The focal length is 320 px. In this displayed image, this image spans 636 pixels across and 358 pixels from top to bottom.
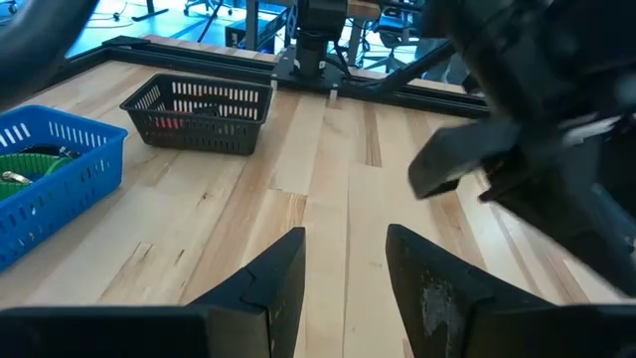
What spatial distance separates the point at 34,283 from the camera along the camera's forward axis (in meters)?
0.23

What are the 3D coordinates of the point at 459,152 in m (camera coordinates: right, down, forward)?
(0.059, -0.013, 0.137)

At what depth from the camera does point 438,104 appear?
584 mm

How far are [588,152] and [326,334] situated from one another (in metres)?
0.19

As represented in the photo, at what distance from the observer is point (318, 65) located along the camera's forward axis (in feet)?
1.86

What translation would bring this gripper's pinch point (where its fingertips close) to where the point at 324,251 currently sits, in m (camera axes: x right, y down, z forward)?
(-0.006, 0.043, 0.179)

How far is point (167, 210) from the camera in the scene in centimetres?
30.2

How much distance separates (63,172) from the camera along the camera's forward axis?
0.788 feet

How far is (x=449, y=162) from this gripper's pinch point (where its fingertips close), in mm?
61

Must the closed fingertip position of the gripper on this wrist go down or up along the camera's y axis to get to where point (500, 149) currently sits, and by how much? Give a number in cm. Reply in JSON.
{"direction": "up", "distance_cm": 3.3}

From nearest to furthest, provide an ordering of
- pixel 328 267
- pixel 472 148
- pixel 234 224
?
pixel 472 148, pixel 328 267, pixel 234 224

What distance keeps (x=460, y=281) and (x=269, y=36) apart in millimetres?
2738

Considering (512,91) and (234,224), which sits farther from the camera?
(234,224)

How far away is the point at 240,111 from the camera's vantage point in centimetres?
44.4

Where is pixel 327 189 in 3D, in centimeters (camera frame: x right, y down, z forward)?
(0.8, 0.8, 36.1)

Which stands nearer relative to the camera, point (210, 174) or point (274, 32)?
point (210, 174)

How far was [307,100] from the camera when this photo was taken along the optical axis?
0.55m

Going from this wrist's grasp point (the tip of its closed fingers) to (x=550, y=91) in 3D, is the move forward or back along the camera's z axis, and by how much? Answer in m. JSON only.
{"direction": "forward", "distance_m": 0.020}

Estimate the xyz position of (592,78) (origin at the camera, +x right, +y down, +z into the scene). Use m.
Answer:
(0.103, -0.039, 0.120)

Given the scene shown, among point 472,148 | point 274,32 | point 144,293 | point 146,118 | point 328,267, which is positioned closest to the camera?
point 472,148

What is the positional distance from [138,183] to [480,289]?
0.34 m

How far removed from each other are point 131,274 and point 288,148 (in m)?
0.23

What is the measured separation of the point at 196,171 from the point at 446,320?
0.33m

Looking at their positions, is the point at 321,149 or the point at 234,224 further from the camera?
the point at 321,149

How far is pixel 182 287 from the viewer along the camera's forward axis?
241 mm

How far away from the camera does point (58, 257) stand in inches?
9.69

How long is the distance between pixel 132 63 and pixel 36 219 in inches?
17.38
